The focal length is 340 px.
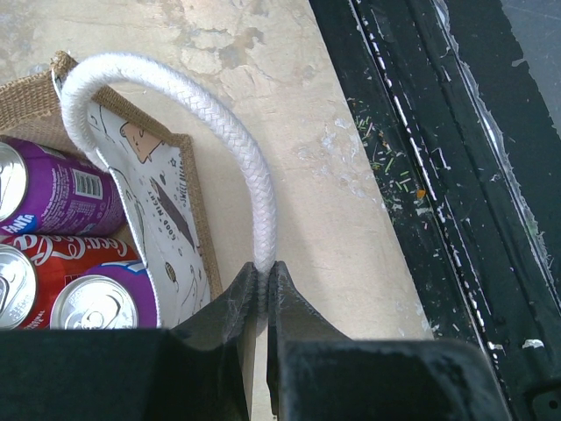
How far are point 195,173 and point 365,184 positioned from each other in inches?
6.05

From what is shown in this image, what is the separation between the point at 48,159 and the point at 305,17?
0.249 meters

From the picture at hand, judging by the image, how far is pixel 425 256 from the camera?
0.303m

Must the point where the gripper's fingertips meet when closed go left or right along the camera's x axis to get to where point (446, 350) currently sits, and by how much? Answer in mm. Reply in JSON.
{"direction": "right", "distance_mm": 24}

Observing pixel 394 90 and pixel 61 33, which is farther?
pixel 61 33

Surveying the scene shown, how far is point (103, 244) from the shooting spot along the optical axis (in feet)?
0.886

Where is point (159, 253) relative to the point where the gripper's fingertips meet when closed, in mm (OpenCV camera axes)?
(-62, -2, 43)

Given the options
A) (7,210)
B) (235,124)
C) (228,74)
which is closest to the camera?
(235,124)

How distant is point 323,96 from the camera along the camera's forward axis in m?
0.309

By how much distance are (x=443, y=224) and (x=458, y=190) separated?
0.032 m

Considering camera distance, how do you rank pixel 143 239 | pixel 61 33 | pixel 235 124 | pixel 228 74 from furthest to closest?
pixel 61 33, pixel 228 74, pixel 143 239, pixel 235 124

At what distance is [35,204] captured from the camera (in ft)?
0.700

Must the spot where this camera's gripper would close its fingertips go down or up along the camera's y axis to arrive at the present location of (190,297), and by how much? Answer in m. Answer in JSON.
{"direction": "down", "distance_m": 0.030}

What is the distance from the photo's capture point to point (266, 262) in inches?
5.11

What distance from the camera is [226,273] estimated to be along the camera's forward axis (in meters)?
0.304

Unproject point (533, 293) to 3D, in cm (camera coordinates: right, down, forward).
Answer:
(20.0, 6.4, 27.1)

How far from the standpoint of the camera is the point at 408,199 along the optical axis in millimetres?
310

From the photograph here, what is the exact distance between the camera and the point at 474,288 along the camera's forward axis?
27.7cm

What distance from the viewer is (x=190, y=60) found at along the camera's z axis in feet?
1.071

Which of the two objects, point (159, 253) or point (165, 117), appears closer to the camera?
point (159, 253)

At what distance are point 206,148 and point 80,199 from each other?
4.55 inches

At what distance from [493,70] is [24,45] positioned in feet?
1.484

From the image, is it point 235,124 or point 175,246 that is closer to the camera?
point 235,124

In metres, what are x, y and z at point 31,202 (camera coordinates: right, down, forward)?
(-0.159, -0.007, 0.211)

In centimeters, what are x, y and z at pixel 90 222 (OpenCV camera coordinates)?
(-15.1, 0.7, 26.3)

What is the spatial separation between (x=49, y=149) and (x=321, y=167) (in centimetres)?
20.7

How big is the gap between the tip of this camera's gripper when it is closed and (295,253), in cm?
15.2
